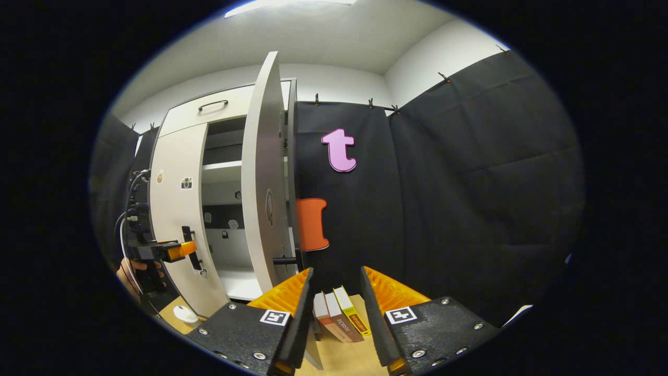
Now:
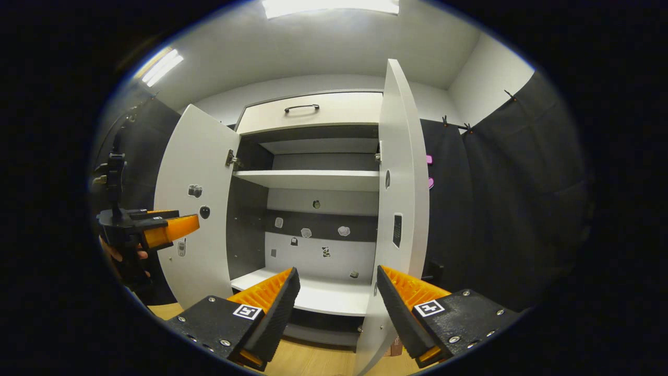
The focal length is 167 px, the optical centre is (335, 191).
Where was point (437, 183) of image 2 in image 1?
[359, 163]
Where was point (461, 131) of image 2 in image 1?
[388, 113]
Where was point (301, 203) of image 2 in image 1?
[224, 196]
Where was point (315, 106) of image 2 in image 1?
[224, 102]
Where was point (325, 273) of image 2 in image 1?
hidden
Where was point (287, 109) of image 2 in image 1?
[200, 108]
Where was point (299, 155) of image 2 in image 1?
[218, 149]
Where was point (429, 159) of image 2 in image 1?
[348, 140]
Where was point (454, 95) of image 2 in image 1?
[389, 80]
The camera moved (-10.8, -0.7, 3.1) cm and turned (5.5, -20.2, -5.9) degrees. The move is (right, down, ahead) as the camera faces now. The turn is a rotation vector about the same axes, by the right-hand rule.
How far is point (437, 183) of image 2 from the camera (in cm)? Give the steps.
Same point in image 1: (359, 163)
Lens distortion: too large to triangulate
Depth ≈ 80.2 cm
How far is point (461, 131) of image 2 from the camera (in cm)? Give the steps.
Same point in image 1: (388, 113)
Lens distortion: too large to triangulate
Depth ≈ 86.6 cm
